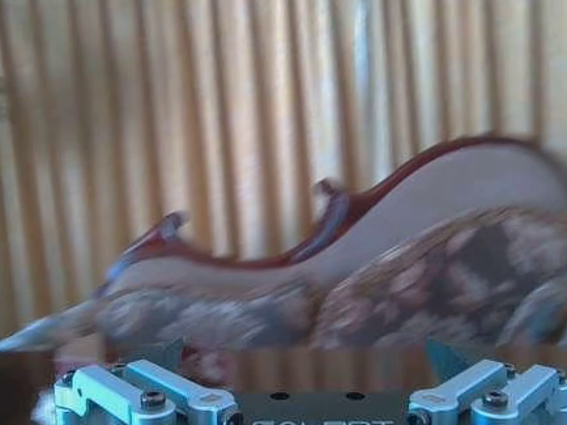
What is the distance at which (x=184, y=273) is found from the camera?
5.878ft

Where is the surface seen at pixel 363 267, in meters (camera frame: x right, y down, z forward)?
(0.242, 0.166, 1.542)

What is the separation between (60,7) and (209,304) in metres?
1.701

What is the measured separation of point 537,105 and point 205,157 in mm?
1448

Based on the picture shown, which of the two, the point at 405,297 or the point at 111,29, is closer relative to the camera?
the point at 405,297

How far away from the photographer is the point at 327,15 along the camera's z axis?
2210mm

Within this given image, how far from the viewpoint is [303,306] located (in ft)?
5.126

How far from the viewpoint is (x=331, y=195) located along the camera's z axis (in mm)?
1770

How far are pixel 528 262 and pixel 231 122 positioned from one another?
141.6 cm

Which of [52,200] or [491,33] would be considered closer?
[491,33]

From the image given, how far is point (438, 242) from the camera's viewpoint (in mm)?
1445

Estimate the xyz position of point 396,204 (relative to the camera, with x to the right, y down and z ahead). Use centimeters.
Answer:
(37.3, -2.5, 169.2)

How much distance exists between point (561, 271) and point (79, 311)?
1489 millimetres

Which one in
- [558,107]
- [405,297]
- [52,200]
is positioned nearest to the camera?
[405,297]

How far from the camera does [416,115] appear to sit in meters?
2.218

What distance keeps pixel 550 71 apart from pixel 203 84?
1.479 metres

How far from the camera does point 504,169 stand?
5.263ft

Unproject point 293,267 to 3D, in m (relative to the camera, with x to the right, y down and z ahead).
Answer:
(0.034, 0.190, 1.761)

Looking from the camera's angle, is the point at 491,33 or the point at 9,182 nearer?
the point at 491,33

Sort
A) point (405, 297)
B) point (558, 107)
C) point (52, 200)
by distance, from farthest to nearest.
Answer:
1. point (52, 200)
2. point (558, 107)
3. point (405, 297)

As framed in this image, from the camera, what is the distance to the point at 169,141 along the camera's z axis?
2.396 metres

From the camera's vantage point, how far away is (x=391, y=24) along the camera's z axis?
86.19 inches

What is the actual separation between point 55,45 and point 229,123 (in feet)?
3.057
